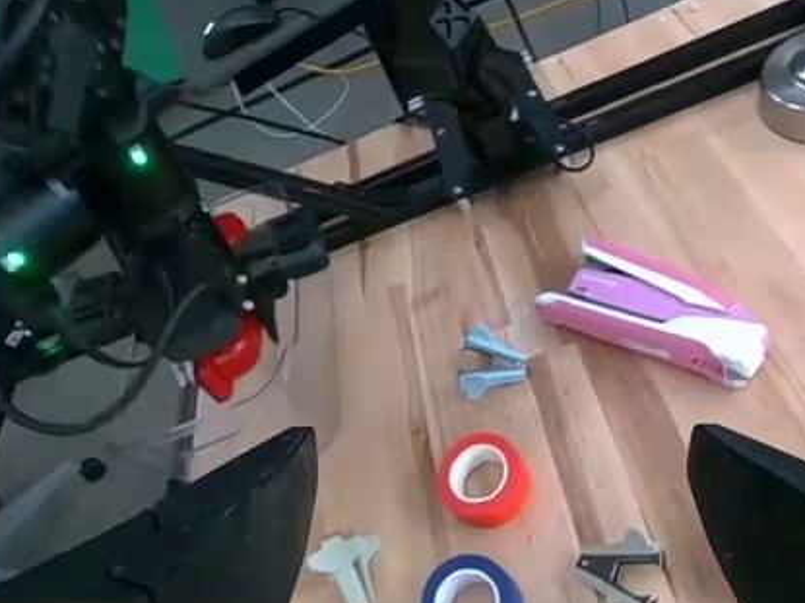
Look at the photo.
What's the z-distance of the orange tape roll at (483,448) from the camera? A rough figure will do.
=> About 45 cm.
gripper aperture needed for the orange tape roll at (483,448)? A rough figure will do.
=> Around 7 cm, I'd say.
